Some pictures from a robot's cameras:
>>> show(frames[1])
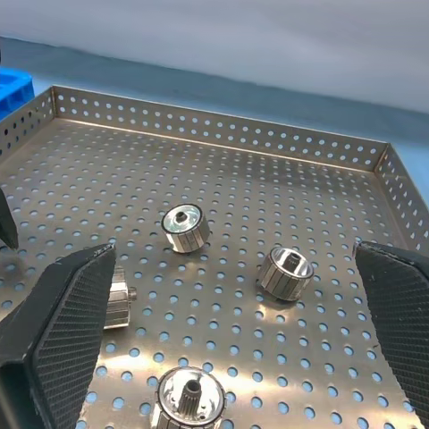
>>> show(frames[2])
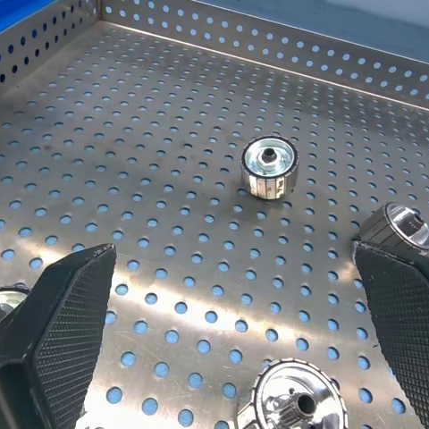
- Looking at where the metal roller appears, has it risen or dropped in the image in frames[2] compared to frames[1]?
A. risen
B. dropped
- A.
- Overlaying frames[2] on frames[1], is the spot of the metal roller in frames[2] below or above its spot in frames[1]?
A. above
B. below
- A.
